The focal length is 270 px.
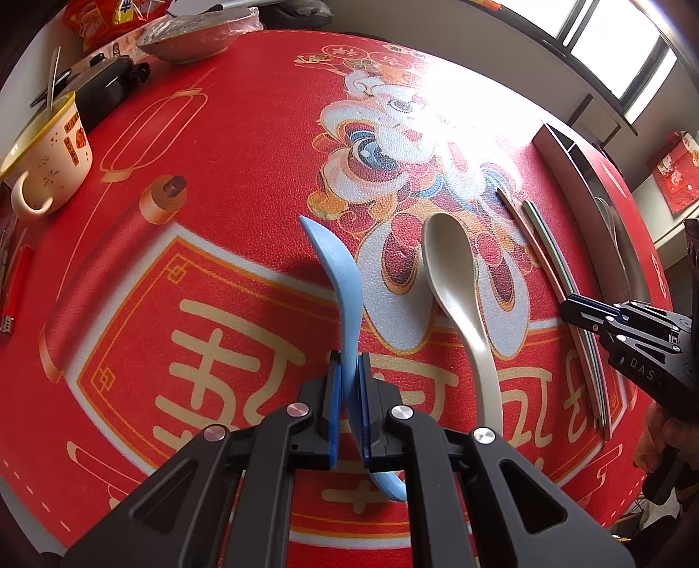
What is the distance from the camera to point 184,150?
0.550ft

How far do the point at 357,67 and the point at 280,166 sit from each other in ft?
0.784

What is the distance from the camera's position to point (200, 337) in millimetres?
122

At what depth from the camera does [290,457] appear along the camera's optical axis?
6.4 cm

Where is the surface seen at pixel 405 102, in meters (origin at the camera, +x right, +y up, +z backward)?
(0.064, 0.210, -0.241)

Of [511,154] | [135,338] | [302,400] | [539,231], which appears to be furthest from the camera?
[511,154]

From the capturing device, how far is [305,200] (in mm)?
163

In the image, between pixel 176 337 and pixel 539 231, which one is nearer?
pixel 176 337

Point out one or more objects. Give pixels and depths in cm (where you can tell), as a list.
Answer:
- red lighter [15,292]
- wrapped bowl [192,39]
- cream mug [45,157]
- cream spoon [454,279]: 14.4 cm
- black case [107,89]
- light blue spoon [338,279]: 11.0 cm

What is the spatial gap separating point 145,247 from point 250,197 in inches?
3.03

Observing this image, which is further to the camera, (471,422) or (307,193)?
(307,193)

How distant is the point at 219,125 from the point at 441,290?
0.731 ft

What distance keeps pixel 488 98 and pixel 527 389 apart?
0.431m

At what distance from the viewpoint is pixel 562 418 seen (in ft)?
0.438

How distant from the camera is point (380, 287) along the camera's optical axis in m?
0.149

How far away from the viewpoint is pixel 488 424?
0.358 ft

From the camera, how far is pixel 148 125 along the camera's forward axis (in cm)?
17.7

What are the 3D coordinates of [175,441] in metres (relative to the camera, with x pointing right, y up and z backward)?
(-0.086, -0.076, -0.099)
